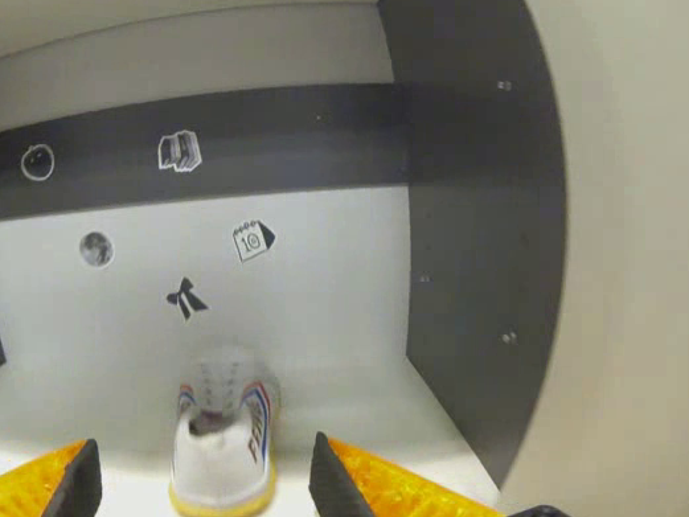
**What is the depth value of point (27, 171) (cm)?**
It's roughly 34.2 cm from the lens.

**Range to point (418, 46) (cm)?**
That's 32.5 cm.

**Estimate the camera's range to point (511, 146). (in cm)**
It's 22.8 cm away.

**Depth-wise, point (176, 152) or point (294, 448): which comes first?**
Pretty sure it's point (294, 448).

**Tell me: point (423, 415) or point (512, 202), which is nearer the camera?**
Point (512, 202) is nearer the lens.

